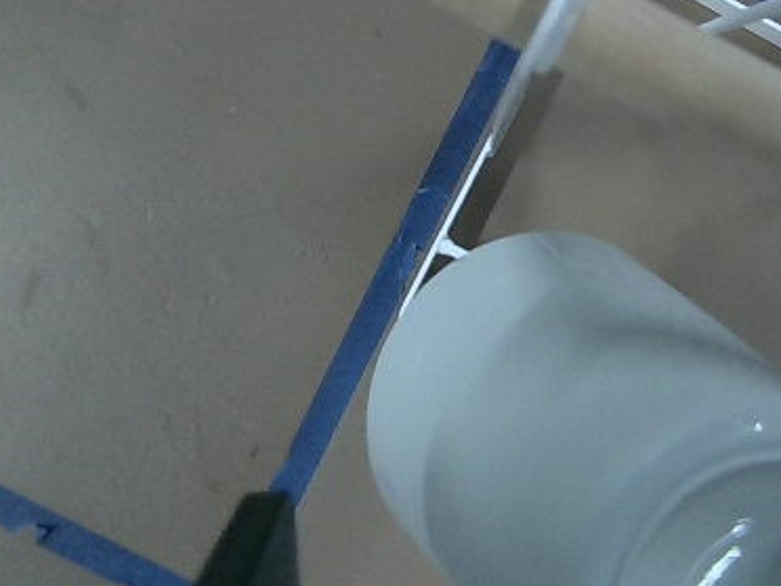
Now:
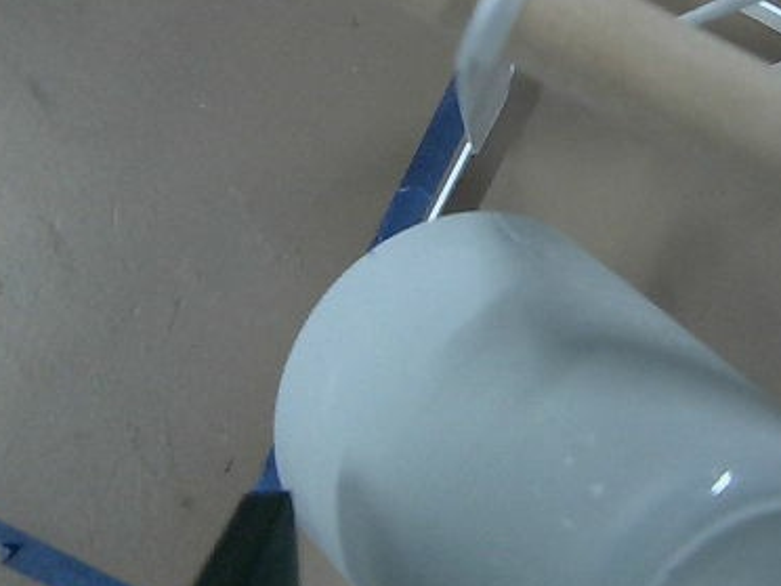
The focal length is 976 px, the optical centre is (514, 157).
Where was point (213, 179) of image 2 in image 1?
[242, 179]
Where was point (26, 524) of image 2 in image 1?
[60, 506]
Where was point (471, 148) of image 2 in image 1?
[488, 151]
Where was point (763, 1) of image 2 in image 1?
[766, 18]
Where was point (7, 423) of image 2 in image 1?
[43, 410]
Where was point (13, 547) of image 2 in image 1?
[48, 528]
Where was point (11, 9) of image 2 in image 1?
[51, 16]
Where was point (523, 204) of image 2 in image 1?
[536, 205]
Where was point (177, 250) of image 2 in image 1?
[208, 247]
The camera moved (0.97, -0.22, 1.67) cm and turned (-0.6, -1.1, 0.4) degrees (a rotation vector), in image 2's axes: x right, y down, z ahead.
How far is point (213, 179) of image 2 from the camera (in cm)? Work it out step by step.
Same point in image 1: (242, 179)
Lens distortion: small
Without the rotation = (242, 179) rotated by (0.6, 1.1, -0.4) degrees = (262, 171)
Parallax in x = 262 - 213 = 49 px
Pixels from centre = 262 - 514 = -252 px
Depth = (focal length * move right - pixels from centre * move ahead) / parallax = (976 * 0.97 - (-252) * 1.67) / 49 = (946.72 - (-420.84)) / 49 = 1367.56 / 49 = 27.9 cm
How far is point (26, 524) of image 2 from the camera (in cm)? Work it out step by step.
Same point in image 1: (60, 506)
Lens distortion: small
Without the rotation = (60, 506) rotated by (0.6, 1.1, -0.4) degrees = (87, 495)
Parallax in x = 87 - 26 = 61 px
Pixels from centre = 87 - 514 = -427 px
Depth = (focal length * move right - pixels from centre * move ahead) / parallax = (976 * 0.97 - (-427) * 1.67) / 61 = (946.72 - (-713.09)) / 61 = 1659.81 / 61 = 27.2 cm
